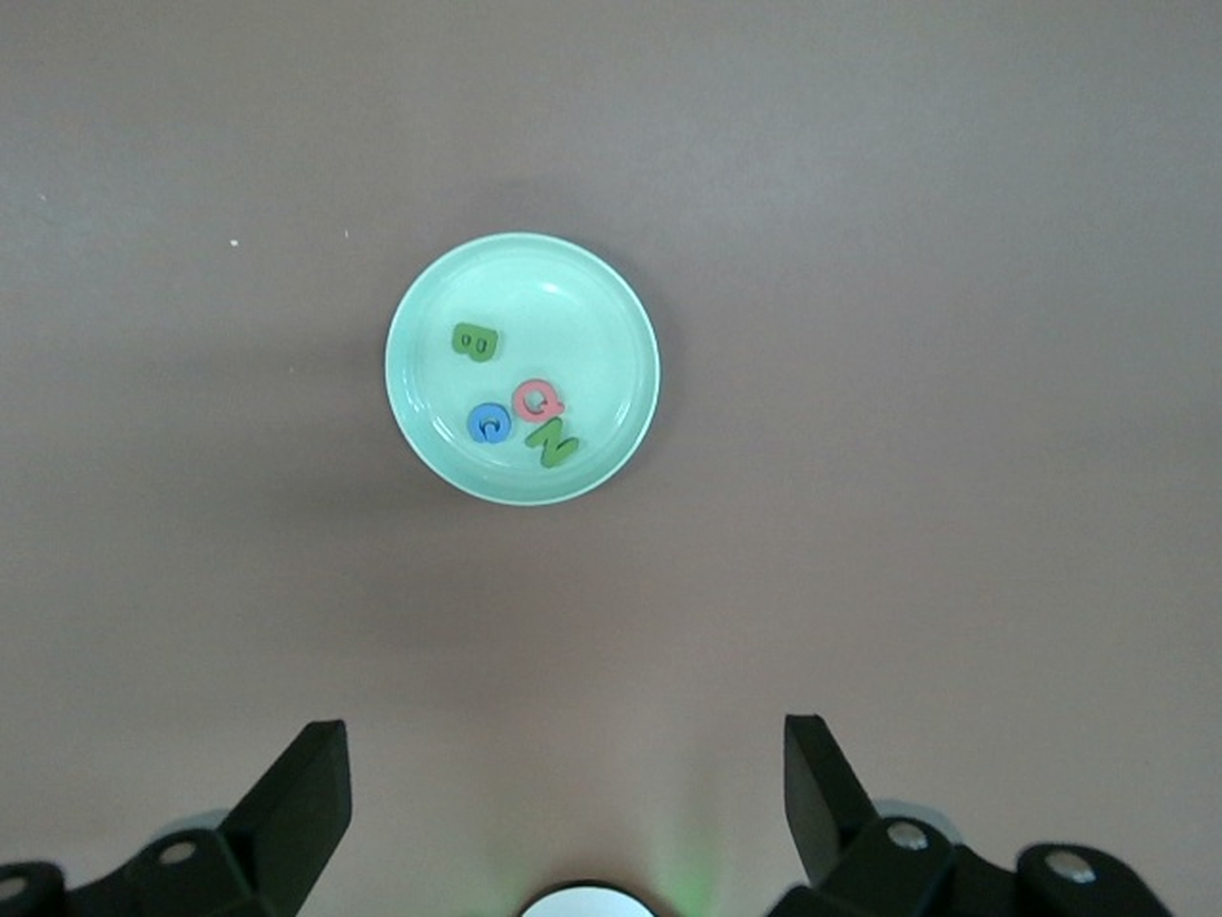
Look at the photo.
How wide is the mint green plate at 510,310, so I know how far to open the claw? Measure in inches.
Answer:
7.8 inches
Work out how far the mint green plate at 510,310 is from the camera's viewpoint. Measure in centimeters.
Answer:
54.2 centimeters
